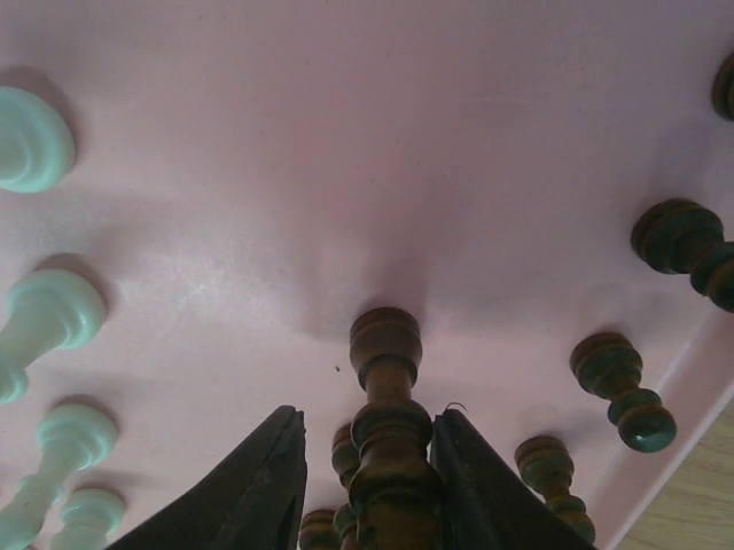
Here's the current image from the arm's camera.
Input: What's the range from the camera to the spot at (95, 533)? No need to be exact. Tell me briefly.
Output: Looking through the camera, the spot at (95, 533) is about 5 inches away.
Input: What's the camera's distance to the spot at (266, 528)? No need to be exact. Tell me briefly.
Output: In camera coordinates, the spot at (266, 528) has a depth of 3 inches.
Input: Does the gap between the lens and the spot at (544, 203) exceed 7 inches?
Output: no
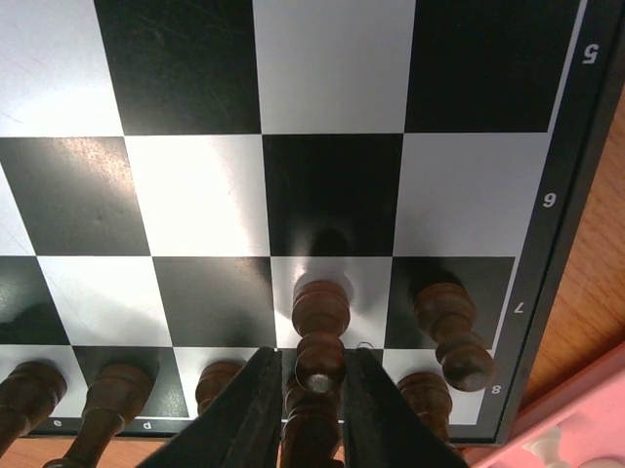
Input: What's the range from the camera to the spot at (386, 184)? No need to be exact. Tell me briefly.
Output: Looking through the camera, the spot at (386, 184) is about 4 inches away.
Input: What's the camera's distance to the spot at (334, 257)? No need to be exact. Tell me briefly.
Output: In camera coordinates, the spot at (334, 257) has a depth of 4 inches.
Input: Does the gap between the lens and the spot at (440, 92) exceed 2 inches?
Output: yes
